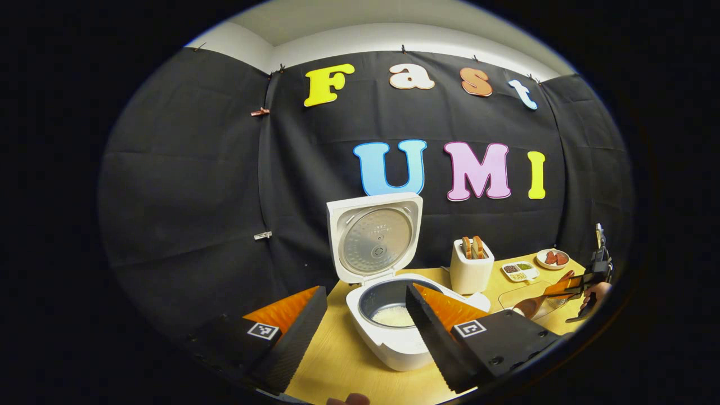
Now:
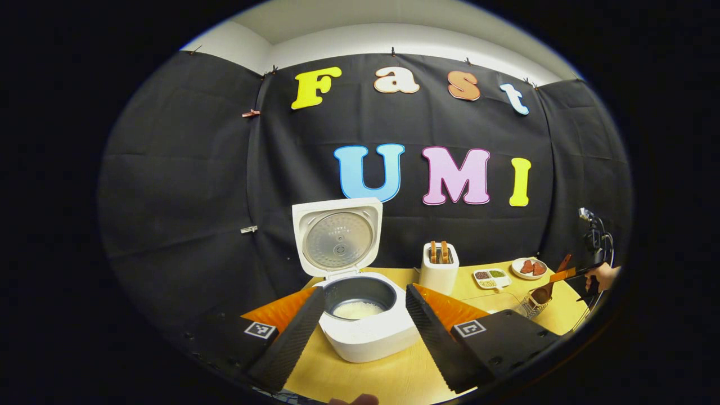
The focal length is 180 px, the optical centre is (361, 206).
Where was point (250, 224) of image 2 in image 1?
[264, 229]
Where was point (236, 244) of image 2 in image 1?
[249, 252]
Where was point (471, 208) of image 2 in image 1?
[493, 202]
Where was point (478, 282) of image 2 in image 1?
[509, 276]
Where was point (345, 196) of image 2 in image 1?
[368, 195]
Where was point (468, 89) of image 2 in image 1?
[480, 85]
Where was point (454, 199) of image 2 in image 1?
[478, 194]
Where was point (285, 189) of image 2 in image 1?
[301, 190]
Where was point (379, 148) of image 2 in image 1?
[401, 144]
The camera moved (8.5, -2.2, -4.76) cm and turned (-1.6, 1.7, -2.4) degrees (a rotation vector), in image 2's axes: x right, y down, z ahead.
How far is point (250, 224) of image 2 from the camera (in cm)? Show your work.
Same point in image 1: (264, 229)
Lens distortion: too large to triangulate
Depth ≈ 86.4 cm
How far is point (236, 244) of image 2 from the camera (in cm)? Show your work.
Same point in image 1: (249, 252)
Lens distortion: too large to triangulate
Depth ≈ 75.3 cm
